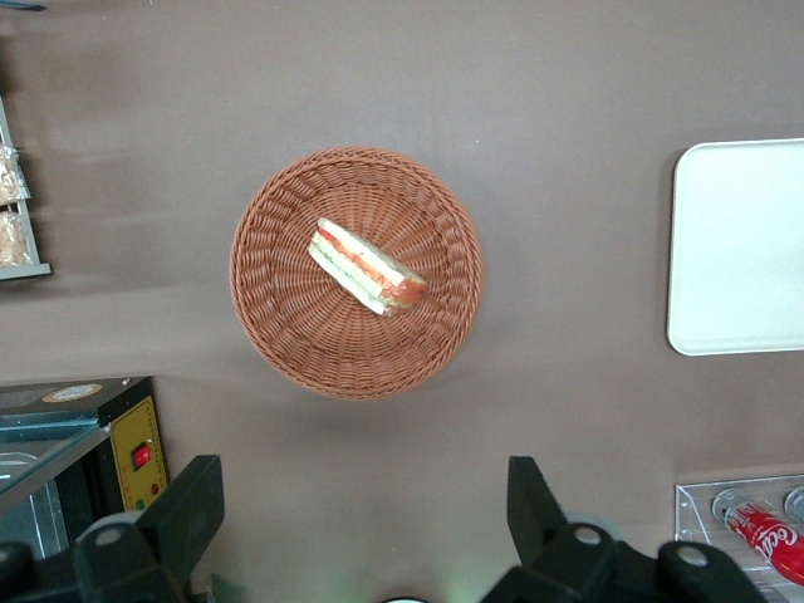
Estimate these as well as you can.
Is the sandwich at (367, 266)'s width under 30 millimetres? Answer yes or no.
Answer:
no
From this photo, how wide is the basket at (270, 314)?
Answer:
290 millimetres
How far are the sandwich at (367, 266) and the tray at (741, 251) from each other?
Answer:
476 millimetres
